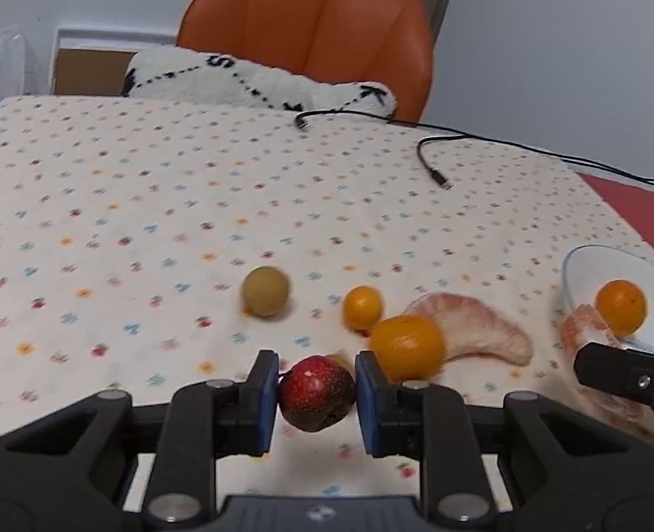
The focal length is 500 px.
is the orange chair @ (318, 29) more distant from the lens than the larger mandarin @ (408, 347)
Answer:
Yes
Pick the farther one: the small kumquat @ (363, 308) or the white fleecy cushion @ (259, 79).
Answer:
white fleecy cushion
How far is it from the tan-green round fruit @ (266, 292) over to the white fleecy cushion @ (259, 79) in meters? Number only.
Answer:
0.647
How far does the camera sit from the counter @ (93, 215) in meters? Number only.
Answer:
0.295
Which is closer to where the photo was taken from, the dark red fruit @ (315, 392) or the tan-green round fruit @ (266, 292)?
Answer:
dark red fruit
